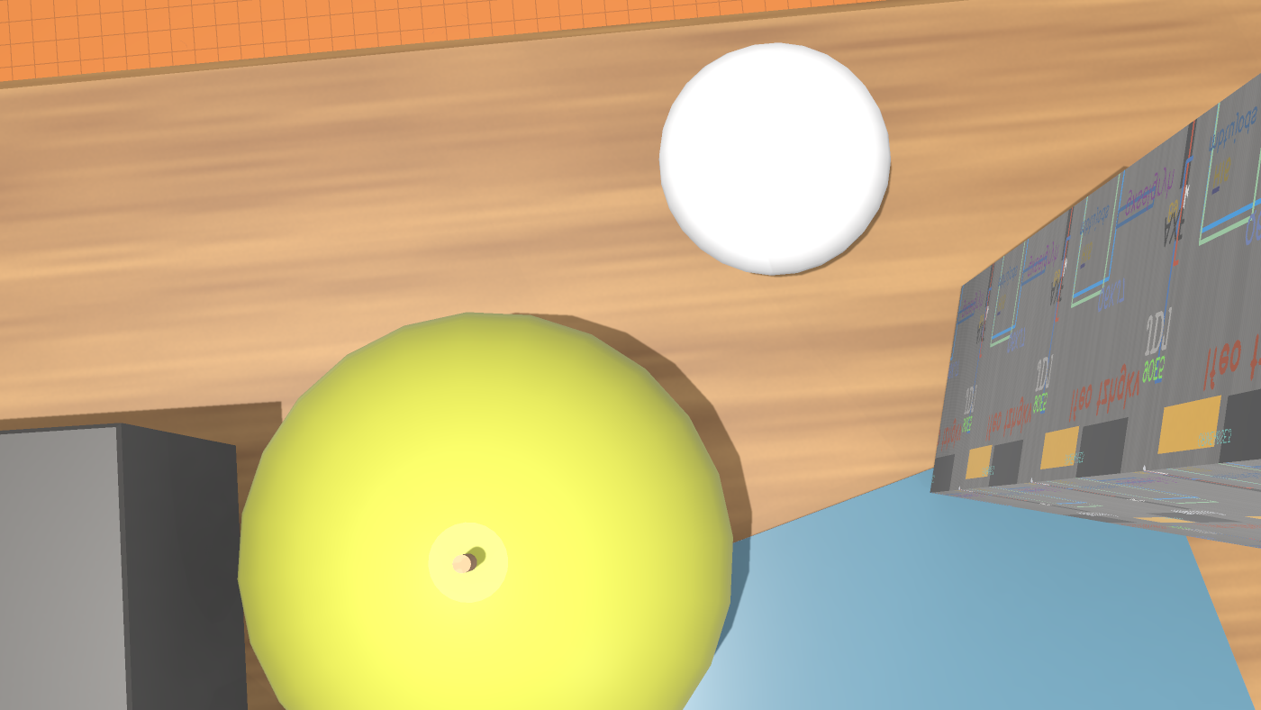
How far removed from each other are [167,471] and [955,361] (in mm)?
137

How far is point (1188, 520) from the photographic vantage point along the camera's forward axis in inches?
10.81

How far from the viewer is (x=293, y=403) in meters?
0.33

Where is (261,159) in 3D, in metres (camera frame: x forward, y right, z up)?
(0.337, -0.068, 0.036)

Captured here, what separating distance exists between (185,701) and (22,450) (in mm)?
51

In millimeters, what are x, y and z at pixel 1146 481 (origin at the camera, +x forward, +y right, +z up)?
(207, 58, -14)

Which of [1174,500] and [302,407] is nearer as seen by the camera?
[1174,500]

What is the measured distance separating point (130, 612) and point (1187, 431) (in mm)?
147

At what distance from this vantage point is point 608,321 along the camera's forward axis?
33.4cm

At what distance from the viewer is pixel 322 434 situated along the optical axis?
269 millimetres

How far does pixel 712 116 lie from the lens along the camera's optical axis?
11.87 inches

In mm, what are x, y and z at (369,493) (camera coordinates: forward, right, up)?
(261, -37, -20)

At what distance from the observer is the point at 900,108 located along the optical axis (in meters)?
0.34

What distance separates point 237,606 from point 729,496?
3.52 inches

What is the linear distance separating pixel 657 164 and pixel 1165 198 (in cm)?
14.7

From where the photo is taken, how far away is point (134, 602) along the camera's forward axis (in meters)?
0.26

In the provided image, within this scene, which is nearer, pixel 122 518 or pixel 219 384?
pixel 122 518

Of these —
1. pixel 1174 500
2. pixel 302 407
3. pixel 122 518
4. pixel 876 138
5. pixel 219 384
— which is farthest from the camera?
pixel 219 384

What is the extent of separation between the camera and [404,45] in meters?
0.34

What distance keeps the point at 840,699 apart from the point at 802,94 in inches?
4.24

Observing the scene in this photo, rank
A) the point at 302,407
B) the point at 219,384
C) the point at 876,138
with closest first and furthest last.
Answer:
the point at 302,407 → the point at 876,138 → the point at 219,384

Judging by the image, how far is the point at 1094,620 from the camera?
328 mm
